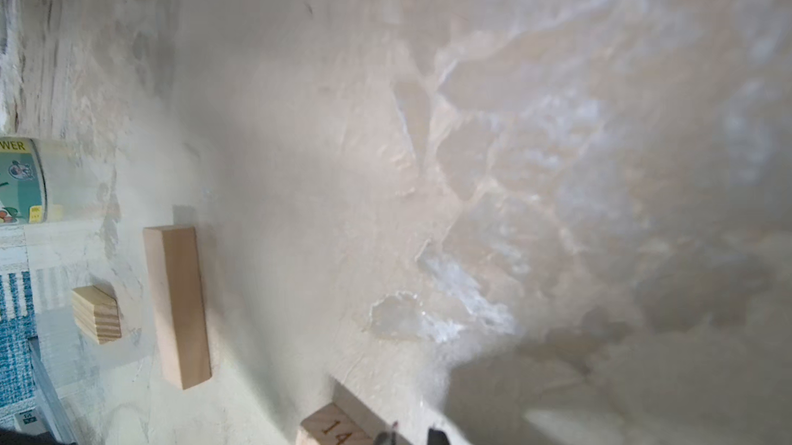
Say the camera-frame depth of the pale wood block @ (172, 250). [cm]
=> 17.3 cm.
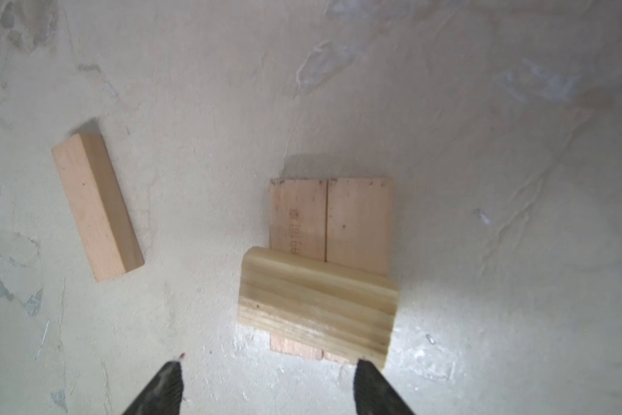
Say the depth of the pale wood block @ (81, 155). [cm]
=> 15.7 cm.
